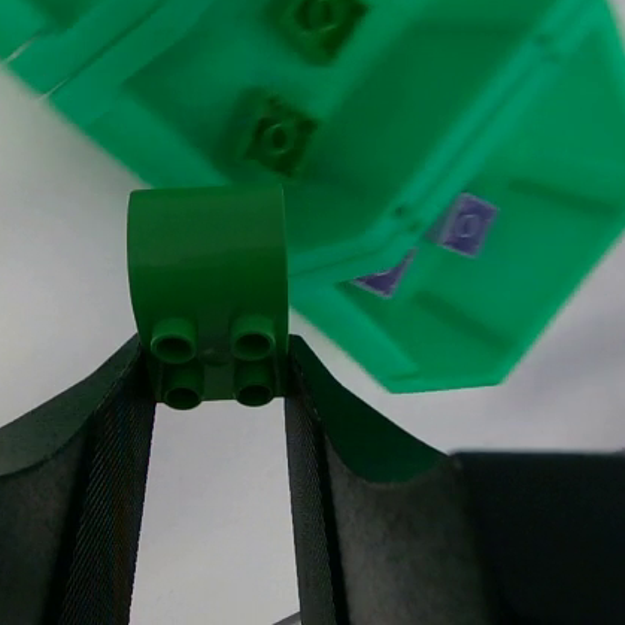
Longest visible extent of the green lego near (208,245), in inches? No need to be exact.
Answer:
2 inches
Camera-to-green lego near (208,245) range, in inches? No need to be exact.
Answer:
4 inches
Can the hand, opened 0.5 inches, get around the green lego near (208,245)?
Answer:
no
